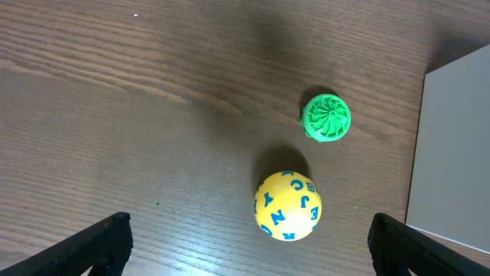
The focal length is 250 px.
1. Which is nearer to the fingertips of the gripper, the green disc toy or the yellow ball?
the yellow ball
